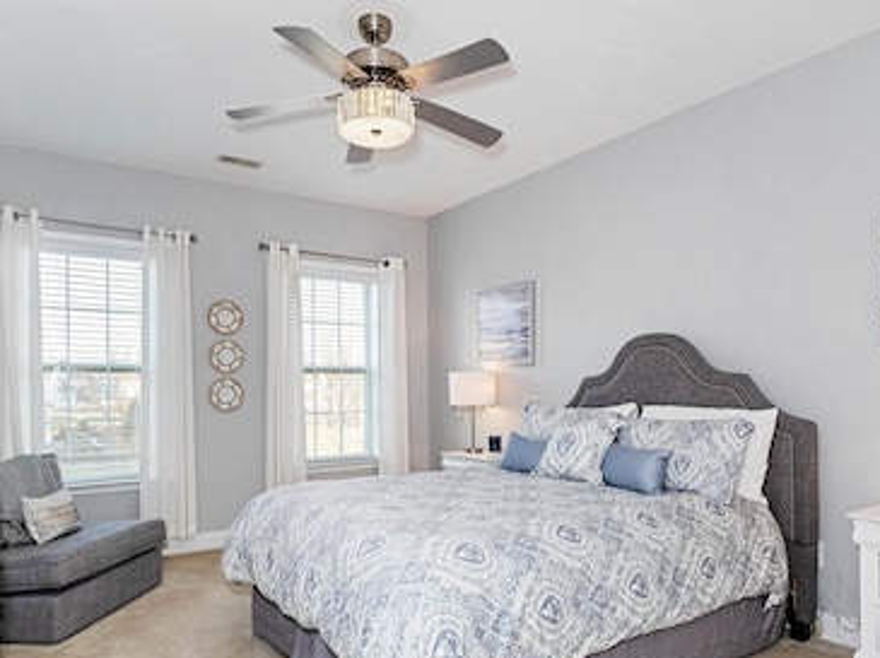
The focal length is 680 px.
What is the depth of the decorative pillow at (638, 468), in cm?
340.0
